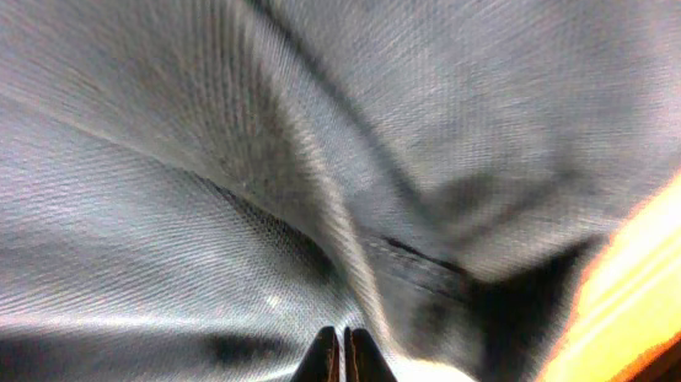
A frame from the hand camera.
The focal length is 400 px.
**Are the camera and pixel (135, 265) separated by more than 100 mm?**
No

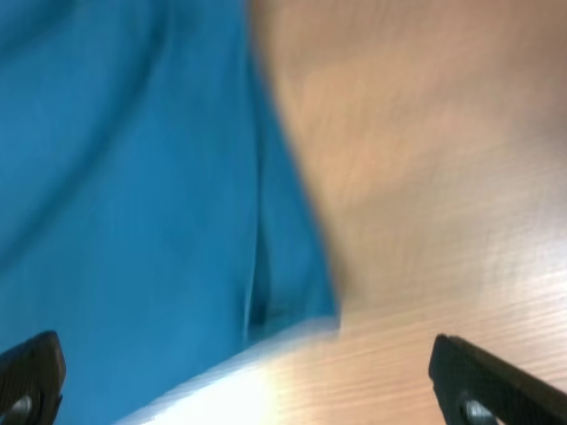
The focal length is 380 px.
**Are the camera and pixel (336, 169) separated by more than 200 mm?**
Yes

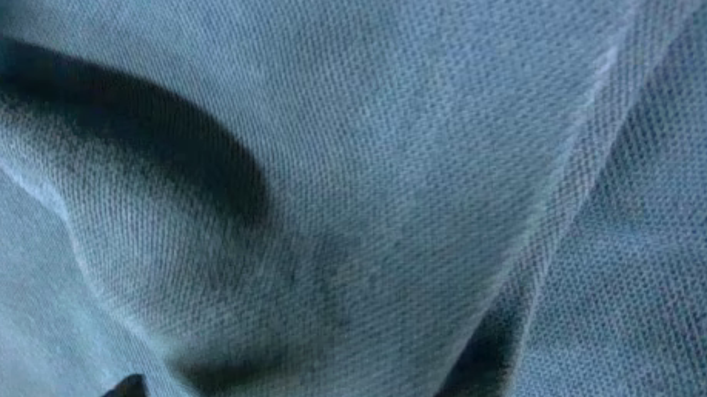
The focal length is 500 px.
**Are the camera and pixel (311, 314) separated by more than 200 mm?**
No

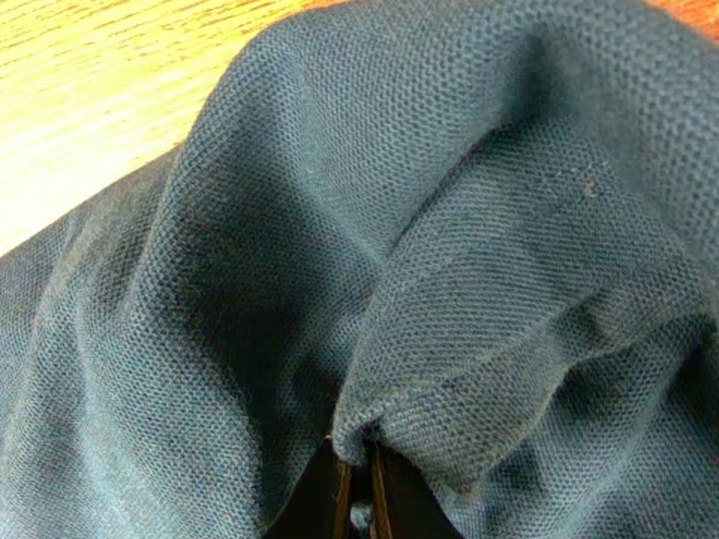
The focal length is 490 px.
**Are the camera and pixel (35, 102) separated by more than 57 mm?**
Yes

